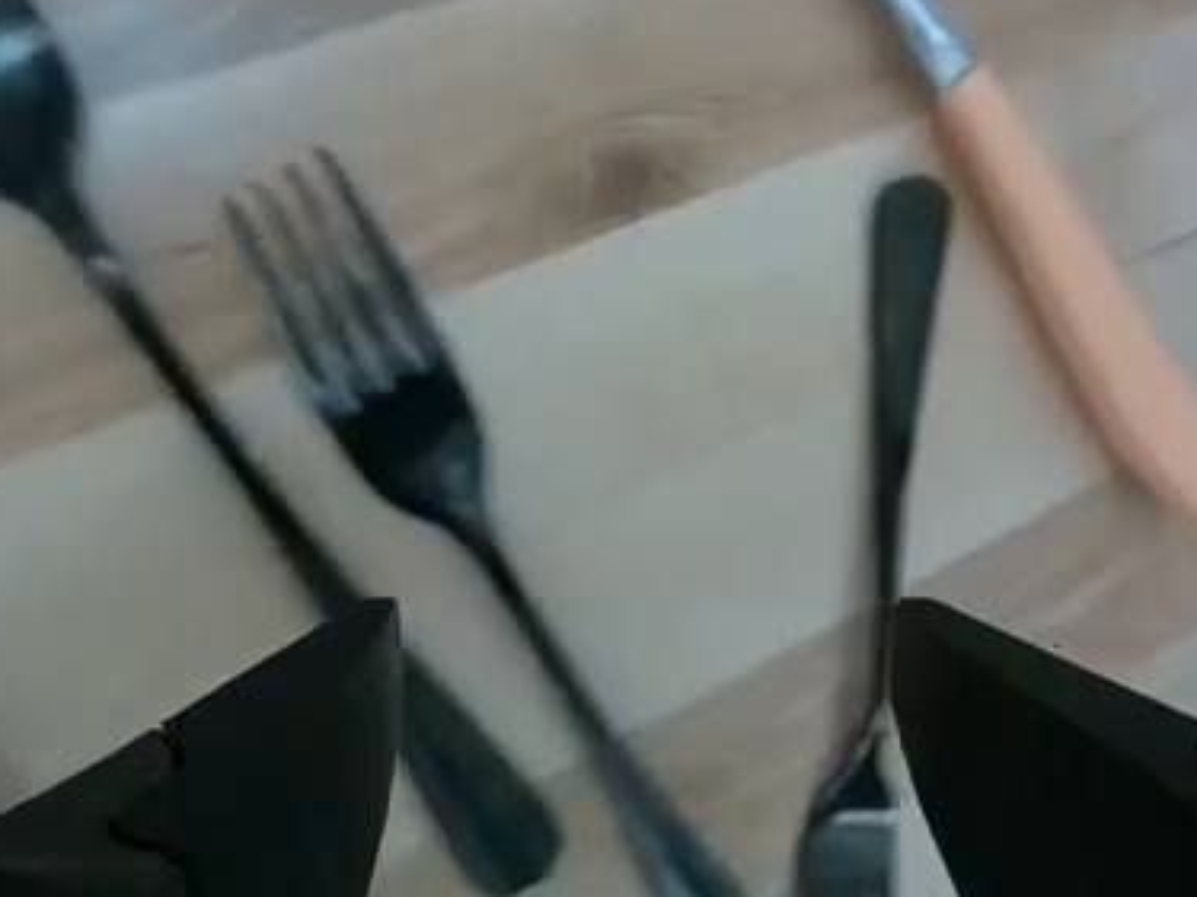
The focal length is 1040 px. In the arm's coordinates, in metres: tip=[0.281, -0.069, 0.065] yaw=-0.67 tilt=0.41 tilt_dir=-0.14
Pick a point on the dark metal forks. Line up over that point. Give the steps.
Dark metal forks: at (432, 474)
Where the gripper would land: (468, 524)
Gap right in the picture ~ -0.007 m
Gap up in the picture ~ 0.009 m
Picture right, in the arm's axes = (cos(yaw), sin(yaw)) = (cos(-0.67), sin(-0.67)) = (0.784, -0.621)
Picture up, in the arm's axes = (-sin(yaw), cos(yaw)) = (0.621, 0.784)
Move = gap right * picture right + gap up * picture up = -0.007 * (0.784, -0.621) + 0.009 * (0.621, 0.784) = (0.000, 0.011) m
New position = tip + move = (0.281, -0.069) + (0.000, 0.011) = (0.281, -0.058) m
Distance to move = sqrt(0.000**2 + 0.011**2) = 0.011 m
Lined up already (within 0.02 m)? 0.011 < 0.02, so yes
